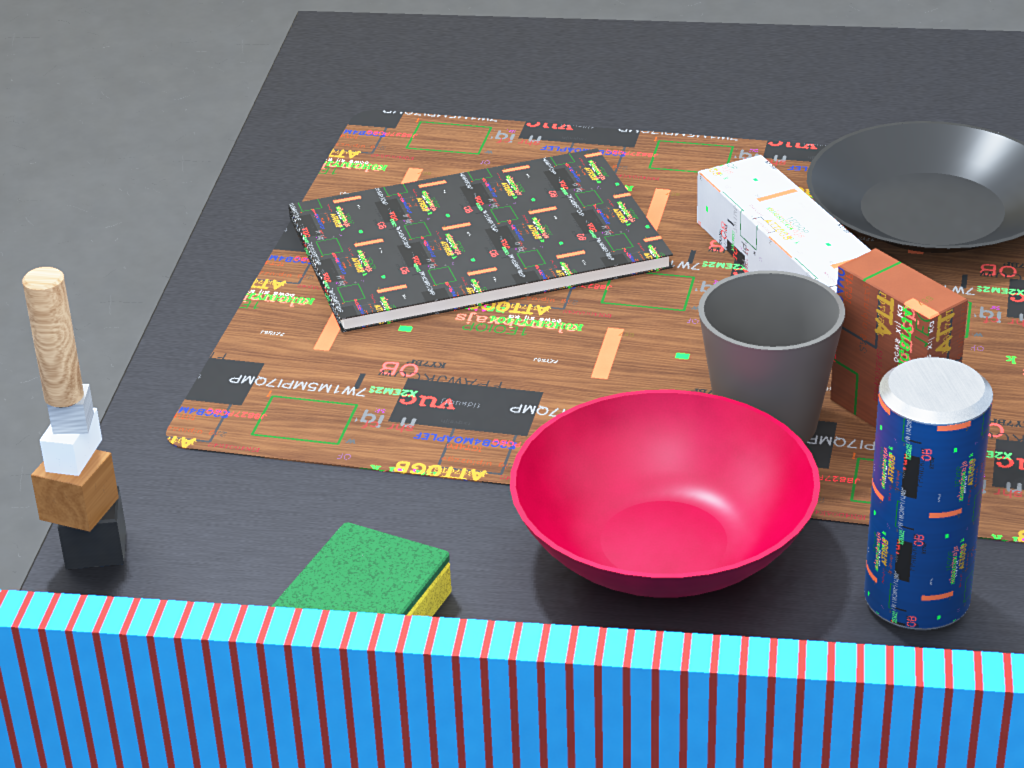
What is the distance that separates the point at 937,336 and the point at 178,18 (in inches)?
88.99

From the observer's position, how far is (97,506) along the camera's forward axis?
45.58 inches

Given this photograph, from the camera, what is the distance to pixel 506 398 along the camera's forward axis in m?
1.29

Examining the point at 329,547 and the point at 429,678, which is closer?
the point at 429,678

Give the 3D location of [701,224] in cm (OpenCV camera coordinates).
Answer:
(12.2, -10.2, 143.9)

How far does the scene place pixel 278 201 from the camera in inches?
58.59

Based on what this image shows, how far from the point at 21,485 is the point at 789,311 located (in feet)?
4.27

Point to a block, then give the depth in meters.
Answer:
(70, 449), 1.136 meters

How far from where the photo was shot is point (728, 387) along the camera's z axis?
122.0 centimetres

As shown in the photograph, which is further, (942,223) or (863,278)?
(942,223)

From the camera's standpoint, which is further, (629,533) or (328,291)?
(328,291)

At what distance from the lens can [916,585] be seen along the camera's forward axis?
3.598 feet

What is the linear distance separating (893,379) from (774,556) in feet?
0.36

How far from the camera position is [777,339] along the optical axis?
1.27 m

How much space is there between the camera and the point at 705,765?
2.652ft

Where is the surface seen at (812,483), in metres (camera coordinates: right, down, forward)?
(0.154, 0.051, 1.147)

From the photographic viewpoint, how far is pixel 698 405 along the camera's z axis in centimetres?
121.2

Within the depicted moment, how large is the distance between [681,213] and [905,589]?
0.42 metres
